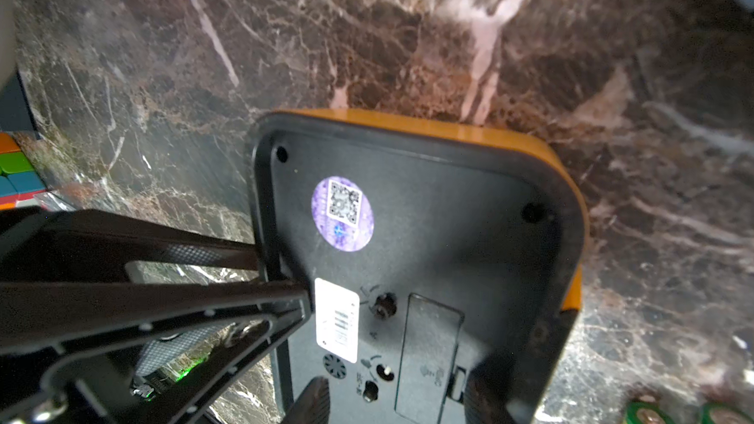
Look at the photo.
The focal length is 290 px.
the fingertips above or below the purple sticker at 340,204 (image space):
below
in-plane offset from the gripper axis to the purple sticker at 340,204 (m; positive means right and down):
-0.02, -0.05
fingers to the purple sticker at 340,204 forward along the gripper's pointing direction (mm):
20
